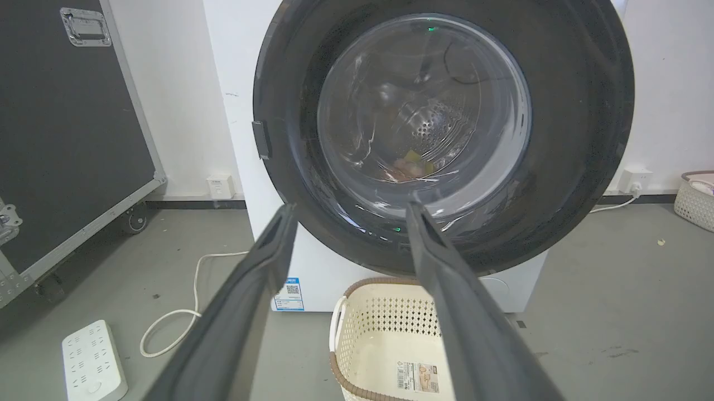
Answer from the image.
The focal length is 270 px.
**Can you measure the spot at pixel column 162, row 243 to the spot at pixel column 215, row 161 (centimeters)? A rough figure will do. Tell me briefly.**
37 centimeters

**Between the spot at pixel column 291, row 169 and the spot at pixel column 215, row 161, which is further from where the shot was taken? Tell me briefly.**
The spot at pixel column 215, row 161 is the farther one.

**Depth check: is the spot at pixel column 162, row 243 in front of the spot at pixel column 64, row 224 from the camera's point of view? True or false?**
False

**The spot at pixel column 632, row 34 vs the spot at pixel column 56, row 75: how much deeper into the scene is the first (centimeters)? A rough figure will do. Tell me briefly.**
Looks like 12 centimeters.

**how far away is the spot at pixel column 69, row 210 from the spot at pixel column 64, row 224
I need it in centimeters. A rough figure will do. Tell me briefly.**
Close to 4 centimeters.

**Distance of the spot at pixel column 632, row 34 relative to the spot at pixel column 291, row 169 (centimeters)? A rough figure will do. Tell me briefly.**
They're about 116 centimeters apart.

